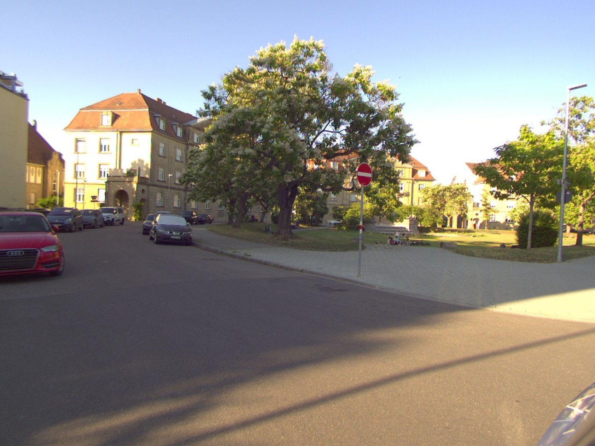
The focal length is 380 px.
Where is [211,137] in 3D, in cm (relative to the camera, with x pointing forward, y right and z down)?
(1729, -399, -381)

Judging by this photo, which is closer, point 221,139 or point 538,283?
point 538,283

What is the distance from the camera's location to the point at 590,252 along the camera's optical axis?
20301mm

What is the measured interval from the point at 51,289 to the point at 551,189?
842 inches

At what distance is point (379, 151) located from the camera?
57.3 ft

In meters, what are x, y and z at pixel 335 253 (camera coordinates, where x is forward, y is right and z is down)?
(14.37, 1.40, 1.12)

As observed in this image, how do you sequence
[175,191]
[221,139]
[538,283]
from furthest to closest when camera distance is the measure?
[175,191], [221,139], [538,283]

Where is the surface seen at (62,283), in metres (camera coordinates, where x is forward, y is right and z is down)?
(7.43, -4.79, 1.18)

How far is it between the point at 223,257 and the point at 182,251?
7.37 ft

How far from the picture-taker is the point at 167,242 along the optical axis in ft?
61.2

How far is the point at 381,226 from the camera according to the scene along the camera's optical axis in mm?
76527

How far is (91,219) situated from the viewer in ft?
94.8

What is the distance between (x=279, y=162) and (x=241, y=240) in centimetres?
447

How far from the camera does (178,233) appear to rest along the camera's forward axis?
17.7 metres

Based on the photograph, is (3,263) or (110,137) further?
(110,137)

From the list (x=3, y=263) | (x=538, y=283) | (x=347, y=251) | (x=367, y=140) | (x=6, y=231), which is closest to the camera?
(x=3, y=263)

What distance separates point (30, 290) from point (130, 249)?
23.5 ft

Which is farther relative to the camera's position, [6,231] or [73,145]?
[73,145]

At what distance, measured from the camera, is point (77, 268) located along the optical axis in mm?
9302

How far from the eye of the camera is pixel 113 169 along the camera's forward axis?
56.0 metres

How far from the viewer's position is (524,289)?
29.9ft

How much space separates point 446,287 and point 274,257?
19.1 ft

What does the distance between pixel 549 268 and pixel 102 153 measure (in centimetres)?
6209
